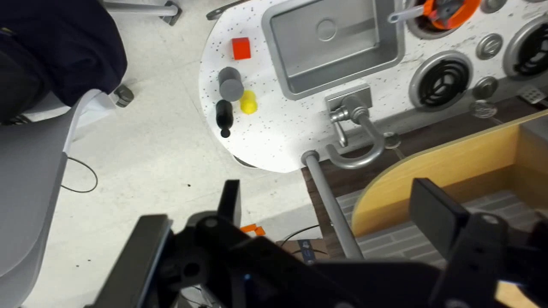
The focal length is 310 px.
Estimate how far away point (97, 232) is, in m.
1.515
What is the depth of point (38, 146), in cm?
48.9
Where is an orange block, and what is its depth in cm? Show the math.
Position in the image: (240, 43)
Endpoints: (239, 37), (243, 59)
Size in the image = √((243 - 239)² + (59 - 37)²) = 22 px
Real size ≈ 3.7 cm
Distance = focal length × real size / size in the image = 310 × 3.7 / 22 = 52.1 cm
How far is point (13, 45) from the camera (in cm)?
54.1
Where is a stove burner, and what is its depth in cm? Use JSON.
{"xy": [444, 82], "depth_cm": 65.1}
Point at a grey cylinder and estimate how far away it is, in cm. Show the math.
Position in the image: (231, 87)
Endpoints: (219, 84), (241, 83)
Size in the image = √((241 - 219)² + (84 - 83)²) = 22 px
Real size ≈ 3.8 cm
Distance = focal length × real size / size in the image = 310 × 3.8 / 22 = 53.5 cm
